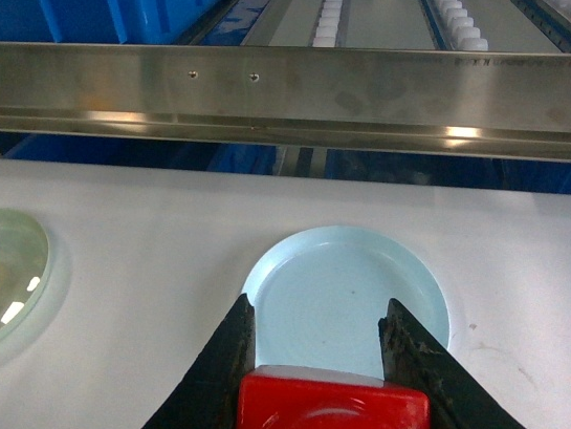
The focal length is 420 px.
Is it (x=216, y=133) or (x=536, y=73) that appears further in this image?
(x=216, y=133)

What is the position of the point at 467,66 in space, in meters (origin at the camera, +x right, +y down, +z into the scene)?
(0.149, -0.121, 0.343)

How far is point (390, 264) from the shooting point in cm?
41.6

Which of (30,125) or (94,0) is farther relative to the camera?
(30,125)

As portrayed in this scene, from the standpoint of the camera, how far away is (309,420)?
0.066 metres

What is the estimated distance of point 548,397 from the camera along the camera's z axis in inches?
13.22

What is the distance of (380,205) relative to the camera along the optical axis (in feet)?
1.573

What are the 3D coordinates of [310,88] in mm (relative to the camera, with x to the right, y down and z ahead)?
(22, -114, 377)

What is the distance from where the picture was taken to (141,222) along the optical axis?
1.548 feet

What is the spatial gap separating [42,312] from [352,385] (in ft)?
1.364

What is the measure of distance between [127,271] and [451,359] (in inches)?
15.83

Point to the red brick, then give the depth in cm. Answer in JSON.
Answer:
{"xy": [332, 415], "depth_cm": 6.6}

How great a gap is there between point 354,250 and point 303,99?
15.9cm

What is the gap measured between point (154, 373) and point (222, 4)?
1.404 ft

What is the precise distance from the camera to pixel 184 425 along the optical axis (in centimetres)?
6.1

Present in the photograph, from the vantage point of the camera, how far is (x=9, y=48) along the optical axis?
1.277 ft

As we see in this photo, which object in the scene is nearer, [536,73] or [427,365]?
[427,365]

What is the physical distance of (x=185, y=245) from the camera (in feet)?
1.468
